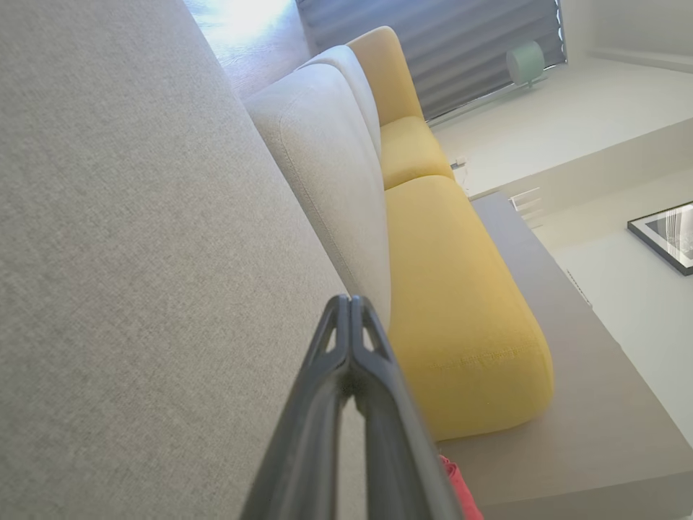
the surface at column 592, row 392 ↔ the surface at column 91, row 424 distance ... 109.8 cm
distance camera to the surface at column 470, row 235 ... 115.9 cm
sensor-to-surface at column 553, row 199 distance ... 194.5 cm
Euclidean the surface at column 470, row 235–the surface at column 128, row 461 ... 114.3 cm
